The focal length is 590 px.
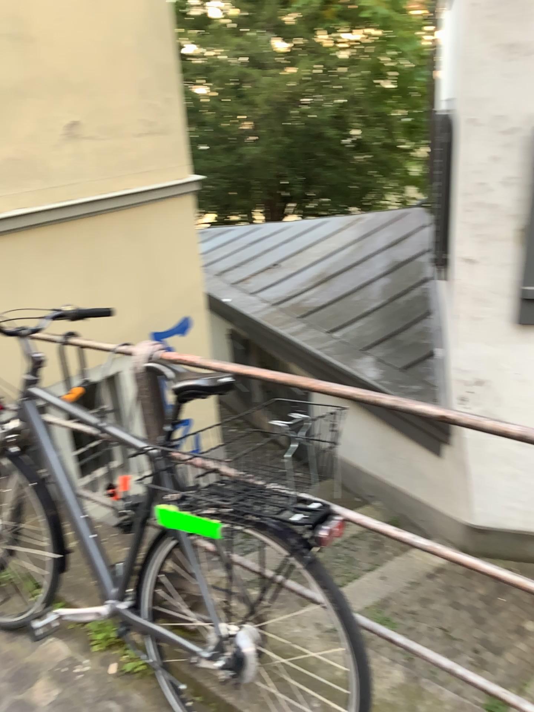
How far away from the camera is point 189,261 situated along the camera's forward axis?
4.82m

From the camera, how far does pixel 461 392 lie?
164 inches

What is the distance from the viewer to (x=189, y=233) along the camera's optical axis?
4.74 meters

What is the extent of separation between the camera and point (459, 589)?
13.9 feet

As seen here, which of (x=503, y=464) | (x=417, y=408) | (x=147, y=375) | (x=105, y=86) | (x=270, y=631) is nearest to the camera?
(x=417, y=408)

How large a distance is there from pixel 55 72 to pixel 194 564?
3.24m

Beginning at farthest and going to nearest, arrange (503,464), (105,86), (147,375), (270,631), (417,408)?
(503,464), (105,86), (270,631), (147,375), (417,408)

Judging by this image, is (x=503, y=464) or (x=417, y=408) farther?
(x=503, y=464)

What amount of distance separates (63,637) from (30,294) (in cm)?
241

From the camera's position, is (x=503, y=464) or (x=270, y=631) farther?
(x=503, y=464)

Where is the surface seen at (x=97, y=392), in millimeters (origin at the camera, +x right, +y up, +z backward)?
(-1322, -296, -4566)

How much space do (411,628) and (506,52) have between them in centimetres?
367

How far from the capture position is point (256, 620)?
158 centimetres

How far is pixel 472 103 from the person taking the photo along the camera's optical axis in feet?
11.3

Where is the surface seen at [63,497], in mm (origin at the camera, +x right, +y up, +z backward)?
(-635, -448, -1835)

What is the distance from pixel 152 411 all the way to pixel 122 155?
3.00m

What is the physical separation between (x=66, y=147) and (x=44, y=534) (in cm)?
256

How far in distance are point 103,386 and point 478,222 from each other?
115 inches

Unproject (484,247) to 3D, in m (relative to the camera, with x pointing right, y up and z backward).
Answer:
(1.36, 0.67, -3.71)

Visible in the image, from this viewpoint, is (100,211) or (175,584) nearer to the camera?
(175,584)

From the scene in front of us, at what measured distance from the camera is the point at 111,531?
2414 mm

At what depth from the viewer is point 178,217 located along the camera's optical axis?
15.2 ft

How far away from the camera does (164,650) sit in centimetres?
174
